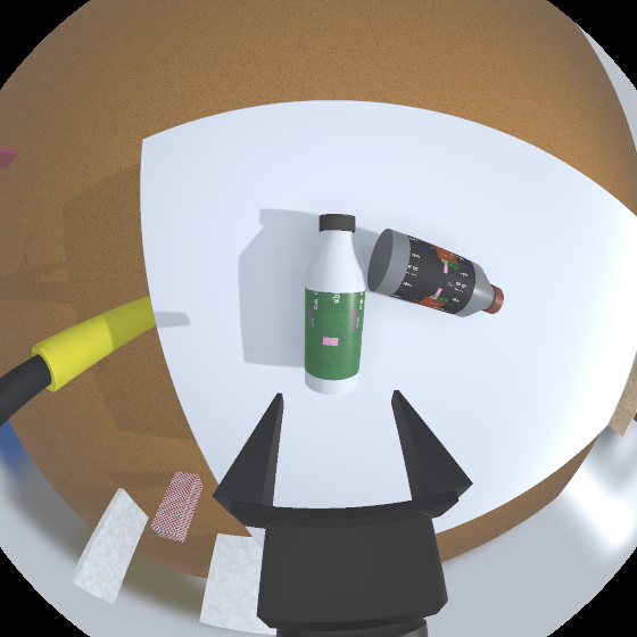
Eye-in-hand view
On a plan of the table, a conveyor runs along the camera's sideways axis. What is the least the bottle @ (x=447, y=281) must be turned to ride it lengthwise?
Approximately 14 deg

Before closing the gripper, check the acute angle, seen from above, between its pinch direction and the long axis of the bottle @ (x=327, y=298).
Approximately 88 deg

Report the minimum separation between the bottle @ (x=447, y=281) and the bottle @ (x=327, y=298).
Approximately 0.005 m

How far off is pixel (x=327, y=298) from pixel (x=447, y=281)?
Approximately 0.100 m

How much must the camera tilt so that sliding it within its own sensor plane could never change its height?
Approximately 16 deg

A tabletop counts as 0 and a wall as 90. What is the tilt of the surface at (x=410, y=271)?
Approximately 5 deg

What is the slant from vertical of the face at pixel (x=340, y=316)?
Approximately 86 deg

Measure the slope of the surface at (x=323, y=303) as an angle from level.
Approximately 27 deg

